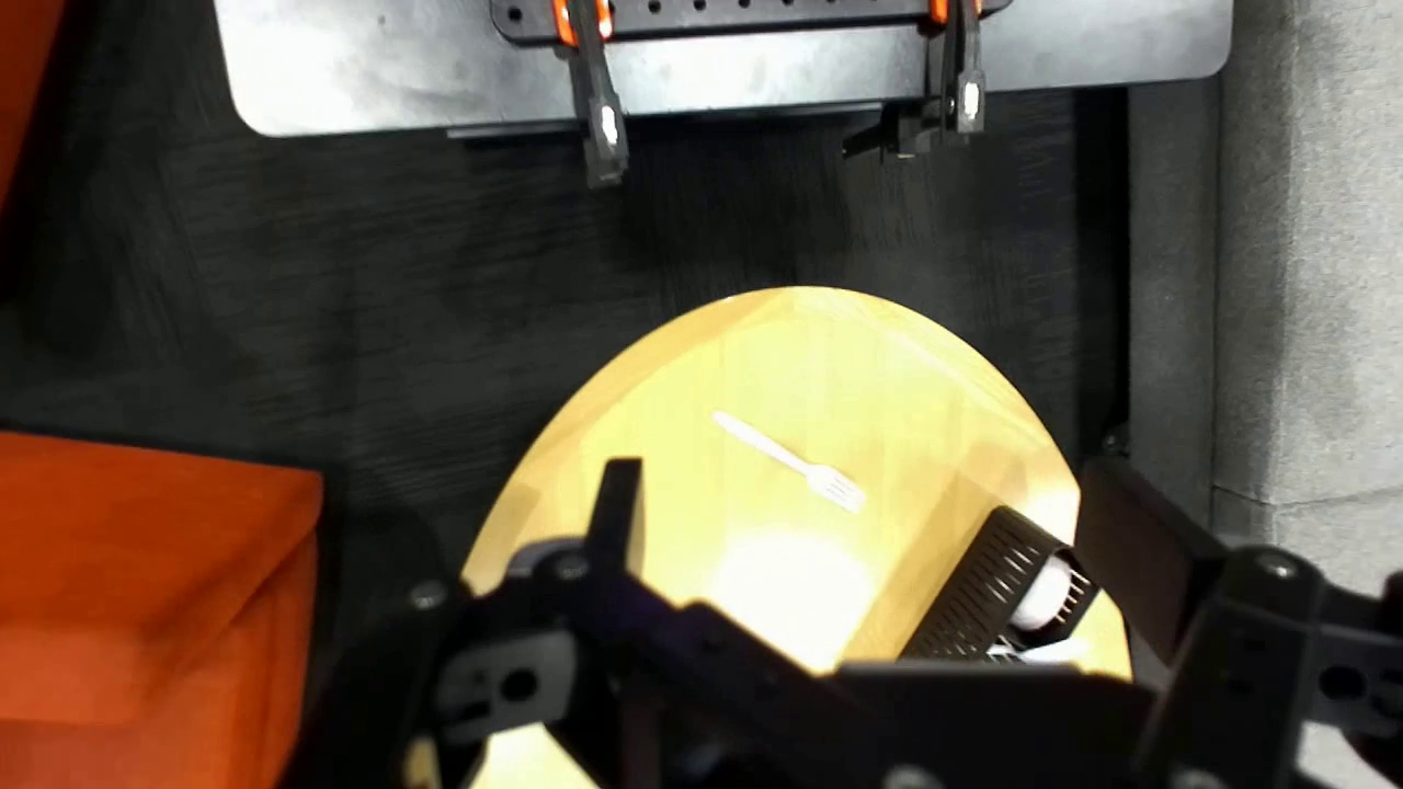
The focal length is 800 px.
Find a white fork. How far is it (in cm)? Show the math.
Position in the image: (825, 478)
Edges: (713, 417), (863, 502)
Apparent size = sqrt((863 - 713)^2 + (502 - 417)^2) = 172 px
Physical size: about 16.4 cm
Distance from the camera = focal length * physical size / apparent size = 800 * 16.4 / 172 = 76.3 cm
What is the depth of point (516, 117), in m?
0.442
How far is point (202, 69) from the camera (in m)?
1.073
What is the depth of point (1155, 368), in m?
1.132
